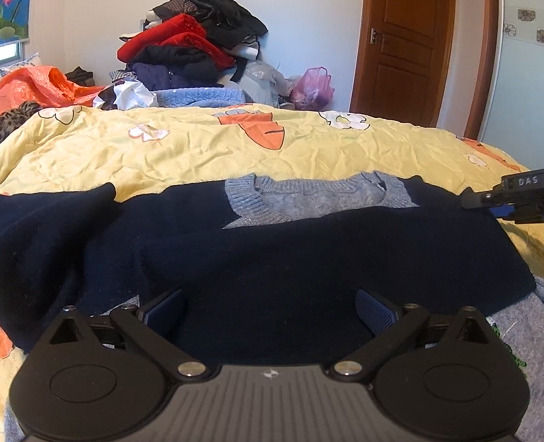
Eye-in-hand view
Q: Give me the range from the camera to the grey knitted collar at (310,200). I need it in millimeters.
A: 239 millimeters, roughly.
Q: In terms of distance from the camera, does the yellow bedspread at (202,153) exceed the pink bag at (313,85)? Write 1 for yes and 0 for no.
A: 0
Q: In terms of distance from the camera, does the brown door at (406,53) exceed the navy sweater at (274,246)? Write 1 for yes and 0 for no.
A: 1
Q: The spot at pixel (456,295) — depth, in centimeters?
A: The depth is 13.8 centimeters.
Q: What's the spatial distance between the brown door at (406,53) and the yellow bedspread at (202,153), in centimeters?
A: 227.7 centimeters
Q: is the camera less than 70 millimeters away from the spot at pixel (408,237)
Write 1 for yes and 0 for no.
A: 0
